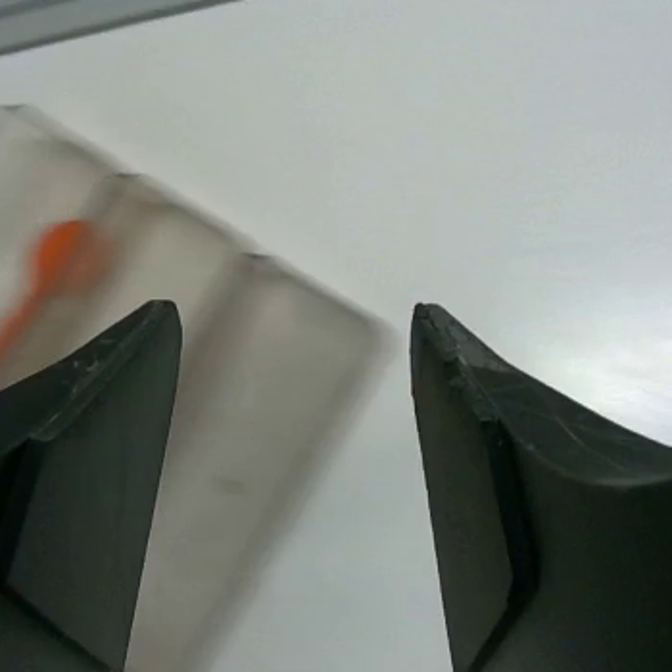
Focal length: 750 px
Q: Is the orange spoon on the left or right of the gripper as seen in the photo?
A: Left
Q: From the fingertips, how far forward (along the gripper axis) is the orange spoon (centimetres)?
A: 17.7cm
